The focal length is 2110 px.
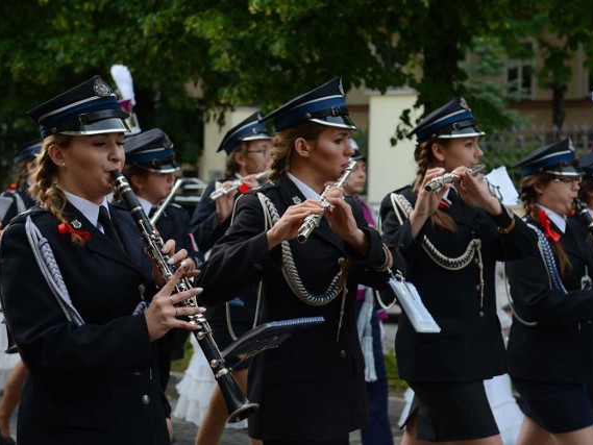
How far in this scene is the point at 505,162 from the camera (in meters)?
27.9

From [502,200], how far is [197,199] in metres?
22.5

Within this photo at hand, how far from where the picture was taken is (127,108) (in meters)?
15.8

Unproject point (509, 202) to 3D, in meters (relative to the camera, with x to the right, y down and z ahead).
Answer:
(1.06, -0.10, 10.51)

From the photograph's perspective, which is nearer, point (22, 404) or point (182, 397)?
point (22, 404)

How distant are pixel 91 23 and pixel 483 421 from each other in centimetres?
1588

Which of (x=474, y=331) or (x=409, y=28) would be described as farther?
(x=409, y=28)

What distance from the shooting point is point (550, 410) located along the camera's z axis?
11.3 m

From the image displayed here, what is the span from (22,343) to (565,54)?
15871 millimetres

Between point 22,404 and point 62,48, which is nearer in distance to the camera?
point 22,404

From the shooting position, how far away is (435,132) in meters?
10.9

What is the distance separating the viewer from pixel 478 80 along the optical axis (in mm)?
42474

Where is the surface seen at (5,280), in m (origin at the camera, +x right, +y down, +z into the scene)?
(-0.95, 0.19, 6.87)

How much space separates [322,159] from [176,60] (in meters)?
16.6

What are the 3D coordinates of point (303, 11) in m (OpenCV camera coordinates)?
(0.06, -1.81, 18.18)

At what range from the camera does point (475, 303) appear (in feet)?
35.0

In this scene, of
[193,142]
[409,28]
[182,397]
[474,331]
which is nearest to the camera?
[474,331]

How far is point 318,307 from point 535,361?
3.21 m

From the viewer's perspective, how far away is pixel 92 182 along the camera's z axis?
7.08 meters

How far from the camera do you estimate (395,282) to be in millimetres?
8676

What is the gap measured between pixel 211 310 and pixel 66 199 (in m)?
6.77

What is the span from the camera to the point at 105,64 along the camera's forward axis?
2515 centimetres

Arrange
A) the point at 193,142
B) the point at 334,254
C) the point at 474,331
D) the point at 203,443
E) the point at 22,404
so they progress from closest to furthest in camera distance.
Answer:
the point at 22,404 < the point at 334,254 < the point at 474,331 < the point at 203,443 < the point at 193,142
